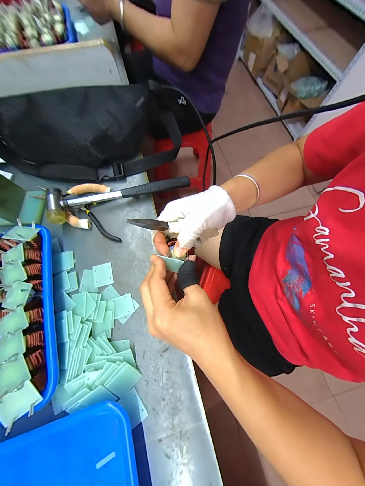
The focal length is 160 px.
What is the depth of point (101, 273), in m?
0.26
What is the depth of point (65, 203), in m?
0.28
